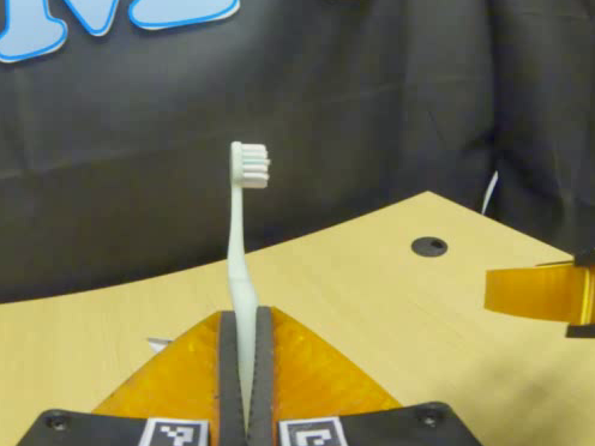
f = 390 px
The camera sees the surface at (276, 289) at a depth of 50 cm.
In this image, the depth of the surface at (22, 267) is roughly 53 cm.
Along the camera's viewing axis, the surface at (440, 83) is 73 cm out.
